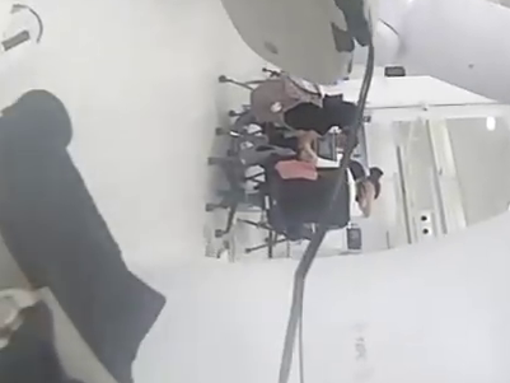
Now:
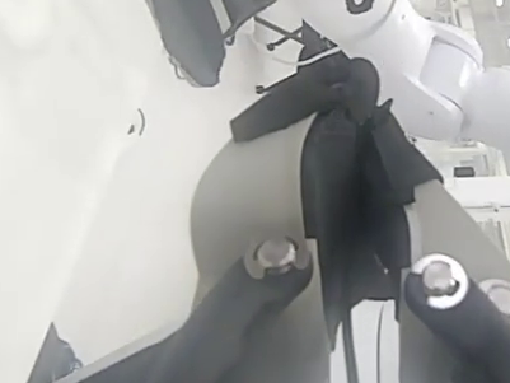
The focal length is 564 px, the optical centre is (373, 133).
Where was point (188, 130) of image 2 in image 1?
[95, 35]
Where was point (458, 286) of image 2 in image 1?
moved
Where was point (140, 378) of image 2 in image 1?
moved
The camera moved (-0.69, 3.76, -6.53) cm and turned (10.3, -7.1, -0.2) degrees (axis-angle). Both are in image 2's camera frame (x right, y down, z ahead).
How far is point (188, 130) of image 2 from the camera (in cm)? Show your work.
Same point in image 1: (95, 35)
Lens distortion: small
With the camera's turn undone = (95, 35) rotated by (-10.3, 7.1, 0.2) degrees = (181, 139)
Shift in y = 139 - 130 = 9 px, too small to triangulate
Depth ≈ 243.4 cm
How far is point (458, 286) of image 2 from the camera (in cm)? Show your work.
Same point in image 1: it moved, so can't triangulate
Depth ≈ 8.8 cm
